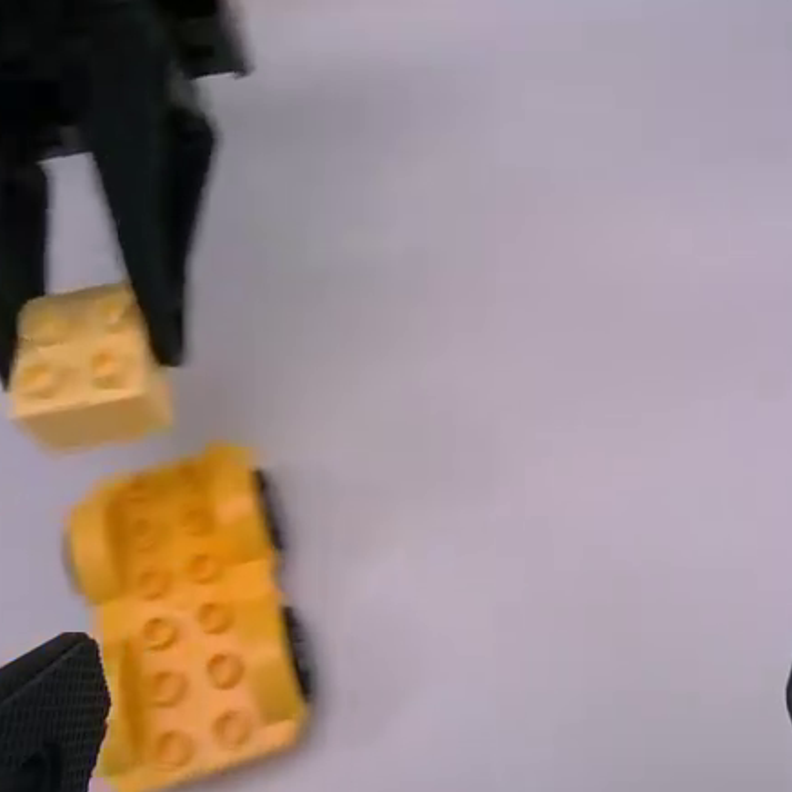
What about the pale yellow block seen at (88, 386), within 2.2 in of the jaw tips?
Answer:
nope
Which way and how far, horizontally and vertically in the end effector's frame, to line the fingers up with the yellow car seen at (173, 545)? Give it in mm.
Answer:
left: 82 mm, down: 59 mm
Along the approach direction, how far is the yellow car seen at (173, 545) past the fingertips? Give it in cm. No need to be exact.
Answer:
11 cm
